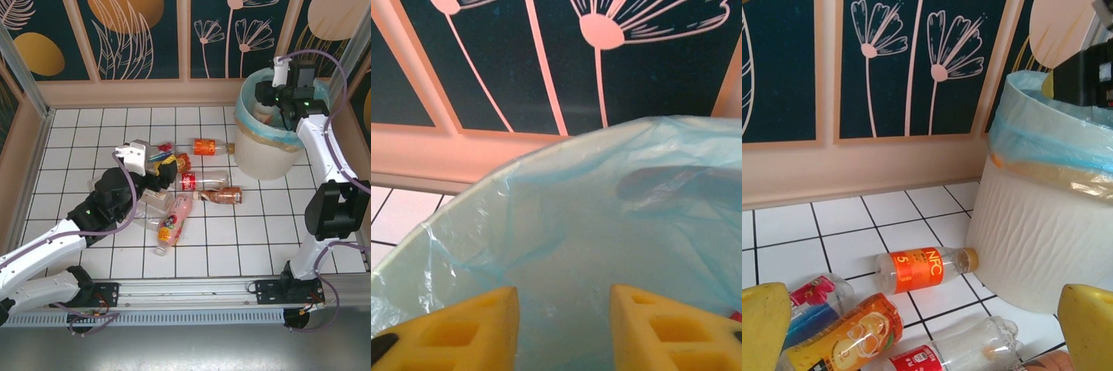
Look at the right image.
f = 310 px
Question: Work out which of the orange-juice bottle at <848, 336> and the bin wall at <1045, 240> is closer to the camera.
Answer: The orange-juice bottle

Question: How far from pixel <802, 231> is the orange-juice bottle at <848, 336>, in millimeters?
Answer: 249 millimeters

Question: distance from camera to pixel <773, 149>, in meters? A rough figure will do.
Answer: 0.54 meters

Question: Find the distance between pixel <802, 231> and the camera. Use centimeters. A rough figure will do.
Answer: 52 centimeters

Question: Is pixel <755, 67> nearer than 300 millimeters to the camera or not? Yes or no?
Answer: No

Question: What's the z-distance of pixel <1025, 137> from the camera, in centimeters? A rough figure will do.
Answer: 35 centimeters

